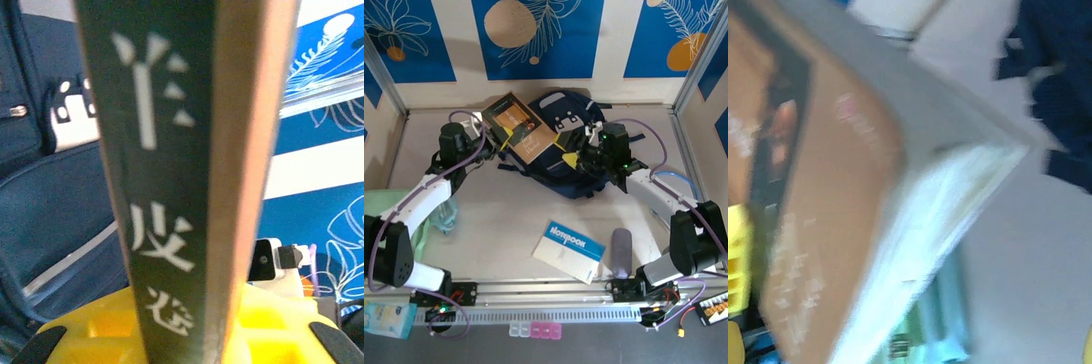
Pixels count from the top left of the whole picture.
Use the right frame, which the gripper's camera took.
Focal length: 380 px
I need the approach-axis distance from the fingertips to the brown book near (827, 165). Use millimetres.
53
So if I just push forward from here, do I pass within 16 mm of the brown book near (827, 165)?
no
